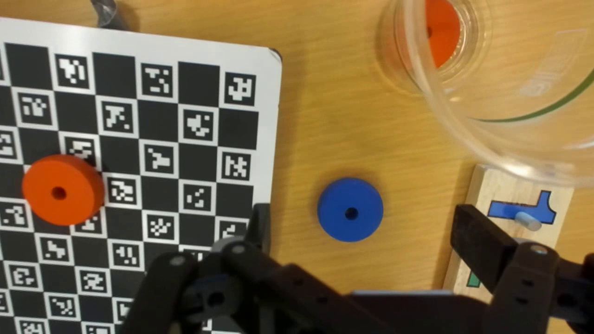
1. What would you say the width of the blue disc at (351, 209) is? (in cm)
3.7 cm
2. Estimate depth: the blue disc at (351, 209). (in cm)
19.9 cm
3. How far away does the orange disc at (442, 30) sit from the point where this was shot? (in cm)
16.8 cm
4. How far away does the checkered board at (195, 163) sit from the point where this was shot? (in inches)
7.1 in
